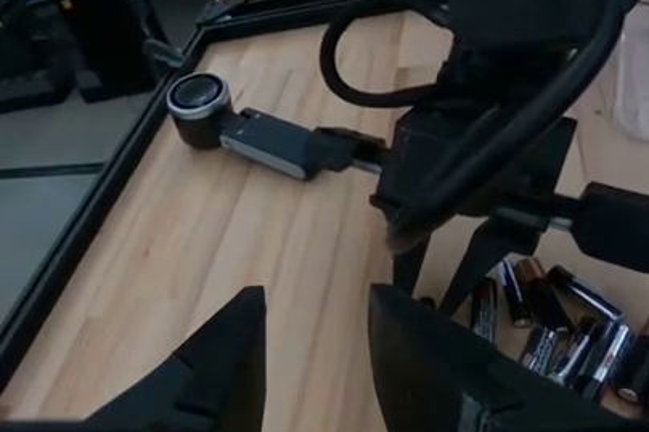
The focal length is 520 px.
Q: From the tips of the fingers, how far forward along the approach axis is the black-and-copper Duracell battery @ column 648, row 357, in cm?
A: 11.5 cm
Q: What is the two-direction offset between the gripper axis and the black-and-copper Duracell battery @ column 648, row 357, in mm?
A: 176 mm right, 92 mm down
